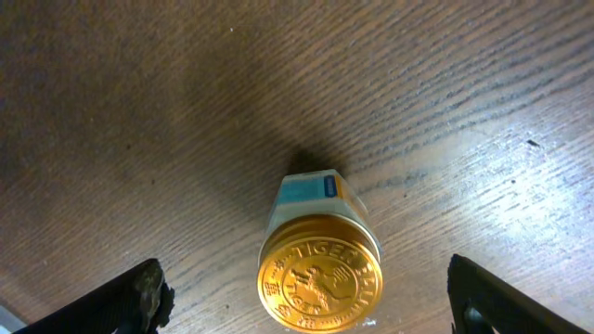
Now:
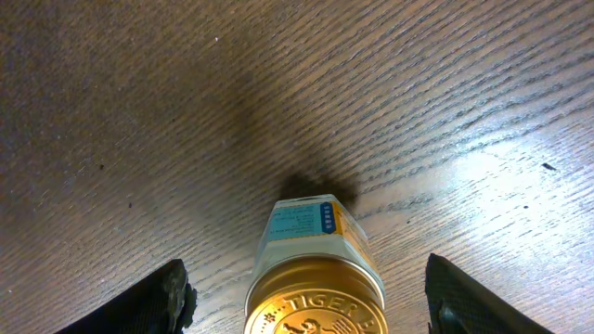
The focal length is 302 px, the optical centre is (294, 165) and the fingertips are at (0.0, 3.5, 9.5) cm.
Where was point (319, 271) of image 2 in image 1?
[322, 224]
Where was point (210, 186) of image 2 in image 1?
[225, 164]
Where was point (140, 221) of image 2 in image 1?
[162, 196]
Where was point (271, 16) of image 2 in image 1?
[279, 8]
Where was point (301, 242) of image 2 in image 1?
[307, 204]
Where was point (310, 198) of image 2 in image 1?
[314, 172]
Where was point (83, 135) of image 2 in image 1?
[113, 118]
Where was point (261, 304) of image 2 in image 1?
[272, 252]
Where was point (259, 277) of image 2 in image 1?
[270, 233]
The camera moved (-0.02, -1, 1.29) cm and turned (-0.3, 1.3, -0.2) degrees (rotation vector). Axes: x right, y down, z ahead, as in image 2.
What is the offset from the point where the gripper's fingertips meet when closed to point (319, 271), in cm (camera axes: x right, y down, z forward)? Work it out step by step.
In image 1: (322, 224)
Lens distortion: small
With the camera's turn undone = (322, 224) rotated by (0.3, -1.3, 0.2) degrees = (315, 222)
Shift in y = 222 − 271 = -49 px
Pixels from centre = 222 − 165 = 57 px
Depth = (focal length × move down − pixels from centre × move ahead) / shift = (302 × (-1) − 57 × 1.29) / (-49) = (-302 − 73.53) / (-49) = -375.53 / (-49) = 7.7 cm
Right of the camera = (x − centre x) × depth / focal length = (319 − 294) × 7.7 / 302 = 0.6 cm
Down from the camera = (y − centre y) × depth / focal length = (271 − 165) × 7.7 / 302 = 2.7 cm
From the fingertips = (right, down, depth) − fingertips = (0.6, 2.7, 7.7) − (0.0, 3.5, 9.5) = (0.6, -0.8, -1.8) cm
Is that point where the fingertips would close? maybe
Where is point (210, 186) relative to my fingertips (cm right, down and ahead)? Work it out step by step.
In image 1: (225, 164)
Lens distortion: small
With the camera's turn undone = (225, 164) rotated by (0.3, -1.3, 0.2) degrees = (218, 162)
Shift in y = 162 − 186 = -24 px
Pixels from centre = 162 − 165 = -3 px
Depth = (focal length × move down − pixels from centre × move ahead) / shift = (302 × (-1) − (-3) × 1.29) / (-24) = (-302 − (-3.87)) / (-24) = -298.13 / (-24) = 12.4 cm
Right of the camera = (x − centre x) × depth / focal length = (210 − 294) × 12.4 / 302 = -3.4 cm
Down from the camera = (y − centre y) × depth / focal length = (186 − 165) × 12.4 / 302 = 0.9 cm
From the fingertips = (right, down, depth) − fingertips = (-3.4, 0.9, 12.4) − (0.0, 3.5, 9.5) = (-3.4, -2.6, 2.9) cm
Is that point where the fingertips would close? no
